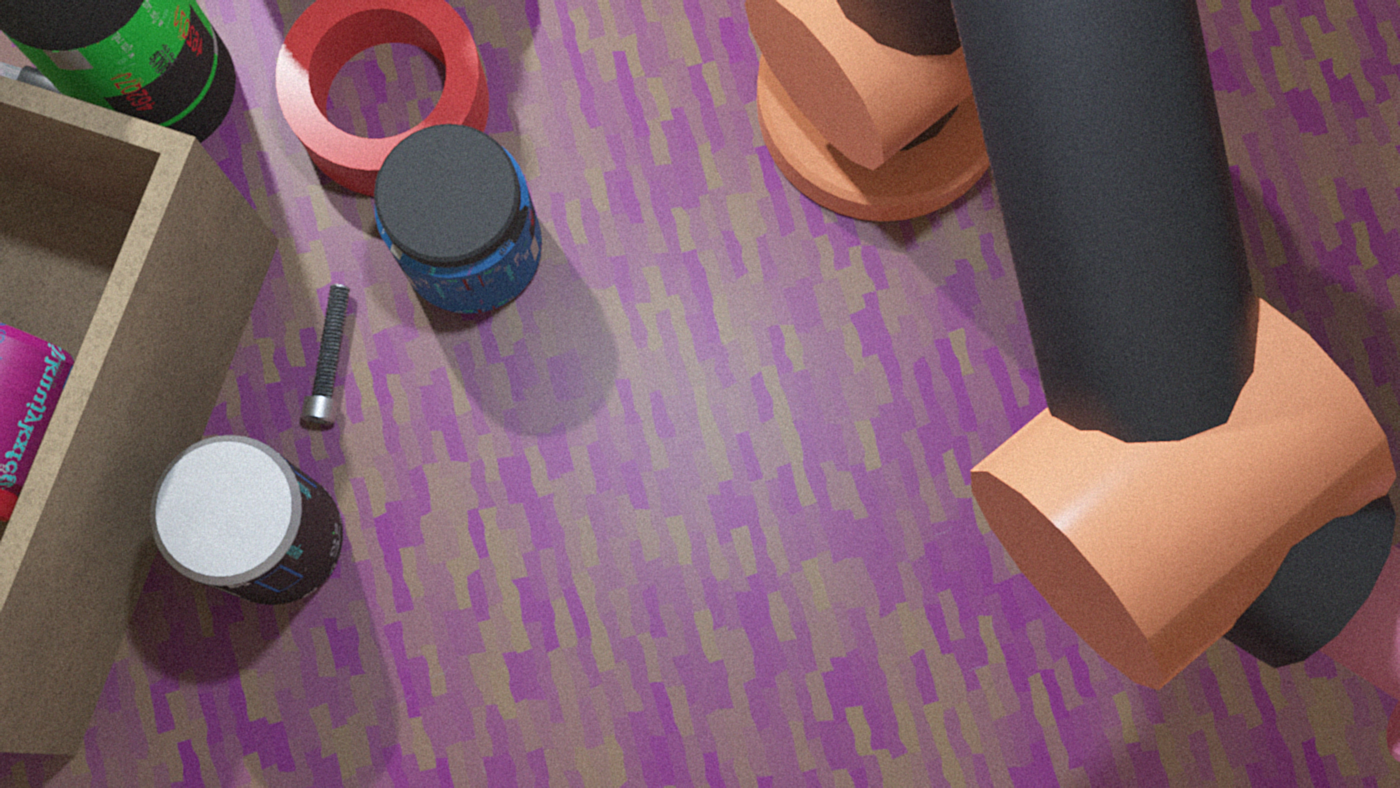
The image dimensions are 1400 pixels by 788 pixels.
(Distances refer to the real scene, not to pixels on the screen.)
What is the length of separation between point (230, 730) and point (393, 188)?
0.993 ft

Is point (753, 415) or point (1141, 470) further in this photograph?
point (753, 415)

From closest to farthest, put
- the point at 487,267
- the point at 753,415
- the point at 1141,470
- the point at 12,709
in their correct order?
the point at 1141,470
the point at 12,709
the point at 487,267
the point at 753,415

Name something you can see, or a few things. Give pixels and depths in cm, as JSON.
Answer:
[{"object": "bolt", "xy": [327, 360], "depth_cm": 100.4}, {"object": "can", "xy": [246, 521], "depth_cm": 88.8}]

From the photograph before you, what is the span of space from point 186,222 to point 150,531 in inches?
7.27

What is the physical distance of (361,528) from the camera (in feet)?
3.274

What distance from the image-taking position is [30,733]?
90.1 cm

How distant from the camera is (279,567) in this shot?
89.8 centimetres

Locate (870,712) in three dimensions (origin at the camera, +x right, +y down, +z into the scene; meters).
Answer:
(0.091, 0.170, 0.974)

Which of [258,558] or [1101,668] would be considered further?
[1101,668]

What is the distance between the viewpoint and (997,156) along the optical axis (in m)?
0.659

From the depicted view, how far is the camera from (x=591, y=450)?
39.58 inches

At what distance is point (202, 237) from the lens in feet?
3.004

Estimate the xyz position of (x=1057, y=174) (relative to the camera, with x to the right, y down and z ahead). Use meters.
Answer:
(0.125, -0.077, 0.638)

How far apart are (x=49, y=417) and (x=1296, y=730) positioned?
680 mm

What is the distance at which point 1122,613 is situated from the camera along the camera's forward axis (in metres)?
0.663

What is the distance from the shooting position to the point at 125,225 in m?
1.032

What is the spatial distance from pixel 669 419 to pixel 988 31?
0.418 metres
